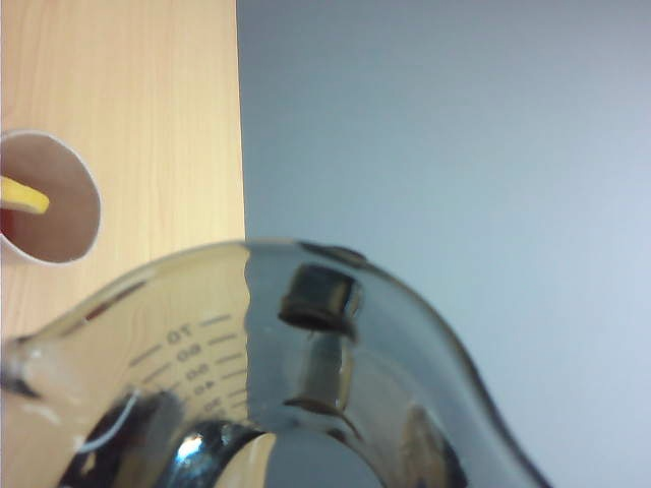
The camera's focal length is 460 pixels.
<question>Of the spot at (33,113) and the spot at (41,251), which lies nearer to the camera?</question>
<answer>In the depth comparison of the spot at (33,113) and the spot at (41,251), the closer one is the spot at (41,251).</answer>
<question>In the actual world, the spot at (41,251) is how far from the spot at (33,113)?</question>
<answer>The spot at (41,251) and the spot at (33,113) are 15.0 cm apart.</answer>
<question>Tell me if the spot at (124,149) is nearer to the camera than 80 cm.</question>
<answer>yes</answer>
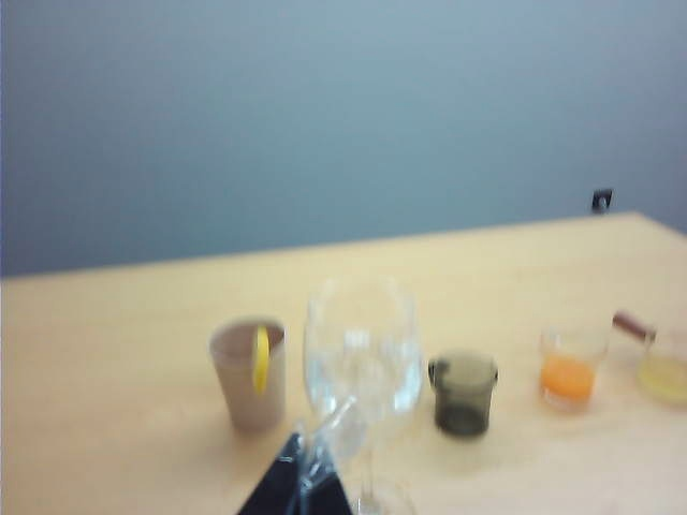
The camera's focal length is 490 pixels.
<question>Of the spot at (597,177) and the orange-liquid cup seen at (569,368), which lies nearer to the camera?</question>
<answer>In the depth comparison of the spot at (597,177) and the orange-liquid cup seen at (569,368), the closer one is the orange-liquid cup seen at (569,368).</answer>
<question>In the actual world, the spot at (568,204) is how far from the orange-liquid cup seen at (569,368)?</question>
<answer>The spot at (568,204) and the orange-liquid cup seen at (569,368) are 177.8 cm apart.</answer>
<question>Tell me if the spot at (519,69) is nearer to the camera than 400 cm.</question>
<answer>yes</answer>
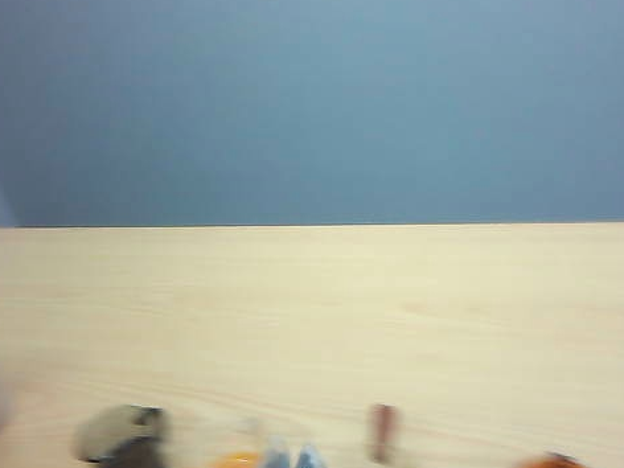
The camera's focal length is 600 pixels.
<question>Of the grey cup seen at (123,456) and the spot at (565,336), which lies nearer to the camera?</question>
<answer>In the depth comparison of the grey cup seen at (123,456) and the spot at (565,336), the closer one is the grey cup seen at (123,456).</answer>
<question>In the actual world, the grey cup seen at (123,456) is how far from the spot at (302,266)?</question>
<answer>The grey cup seen at (123,456) and the spot at (302,266) are 35.6 cm apart.</answer>
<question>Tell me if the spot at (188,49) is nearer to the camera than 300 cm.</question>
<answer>yes</answer>
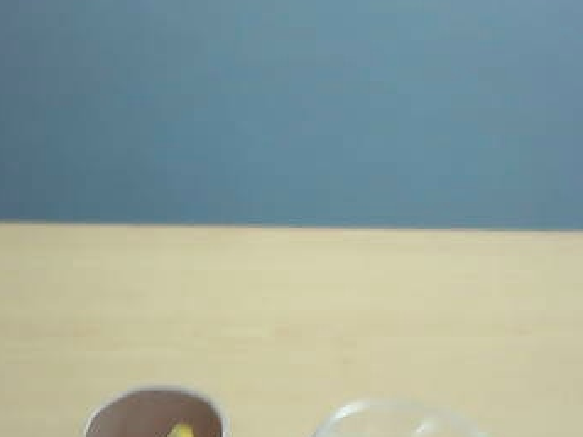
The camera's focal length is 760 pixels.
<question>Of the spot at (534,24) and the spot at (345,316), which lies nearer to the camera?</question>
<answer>In the depth comparison of the spot at (534,24) and the spot at (345,316), the closer one is the spot at (345,316).</answer>
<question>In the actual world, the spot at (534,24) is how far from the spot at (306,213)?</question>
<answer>The spot at (534,24) and the spot at (306,213) are 64.0 cm apart.</answer>
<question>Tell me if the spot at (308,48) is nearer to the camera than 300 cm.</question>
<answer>yes</answer>
